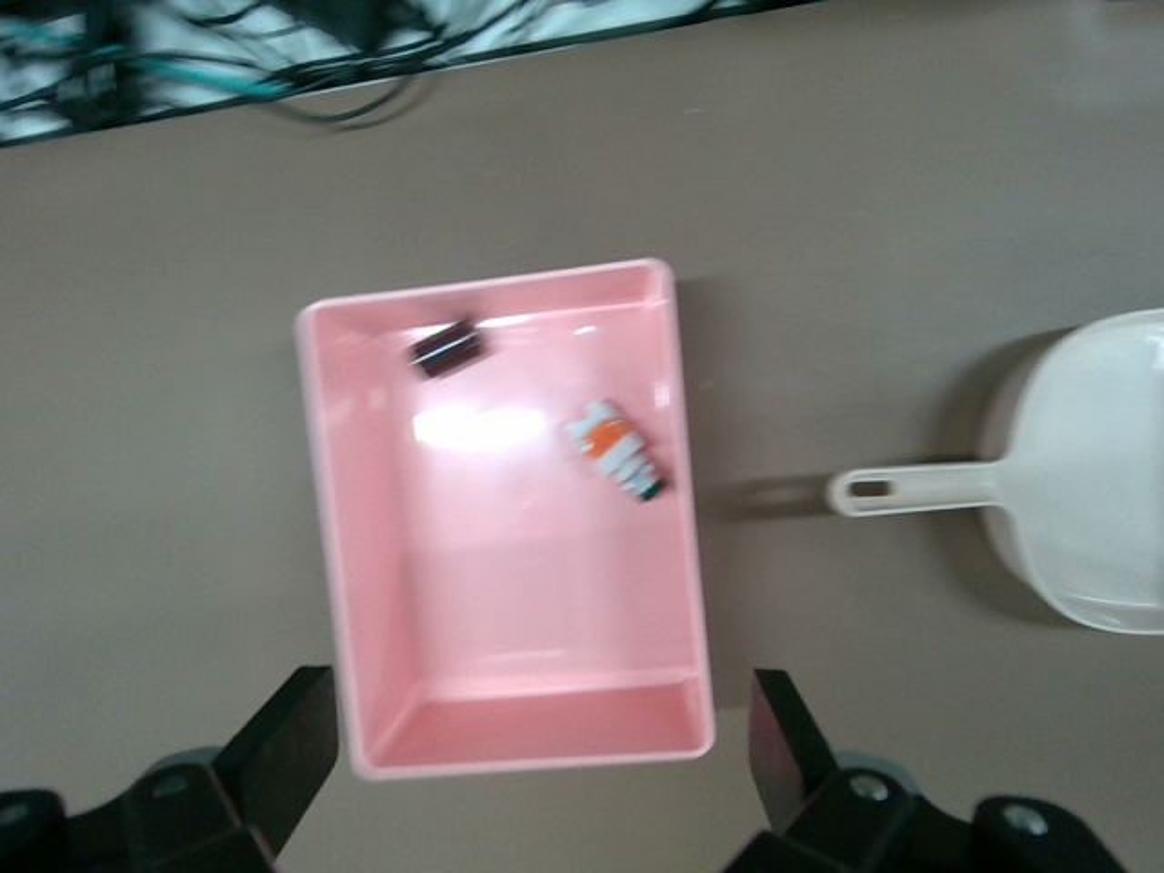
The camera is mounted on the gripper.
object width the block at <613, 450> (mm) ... 44
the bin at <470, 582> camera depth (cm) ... 56.5
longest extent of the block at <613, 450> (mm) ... 82
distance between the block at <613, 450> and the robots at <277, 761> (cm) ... 42.0
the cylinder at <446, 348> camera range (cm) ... 53.9
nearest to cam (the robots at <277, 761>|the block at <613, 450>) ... robots
